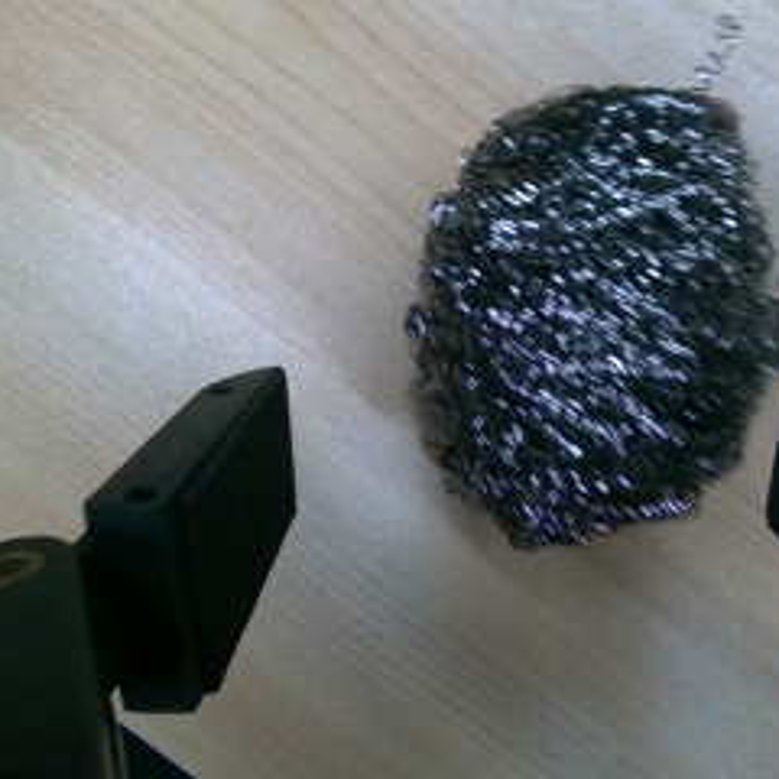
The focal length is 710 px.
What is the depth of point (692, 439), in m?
0.09
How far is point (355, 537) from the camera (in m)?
0.14
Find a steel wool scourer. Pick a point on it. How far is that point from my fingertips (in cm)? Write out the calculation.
Where the fingertips would meet: pixel (528, 430), depth ≈ 11.2 cm
Steel wool scourer: pixel (598, 306), depth ≈ 8.8 cm
Ahead = object depth - fingertip depth = 8.8 - 11.2 = -2.4 cm
Right of the fingertips ≈ 0.7 cm
Down from the fingertips ≈ -1.7 cm
Total distance = √(ahead² + right² + down²) = √((-2.4)² + 0.7² + (-1.7)²) = 3.0 cm
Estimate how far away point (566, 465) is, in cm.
9.2
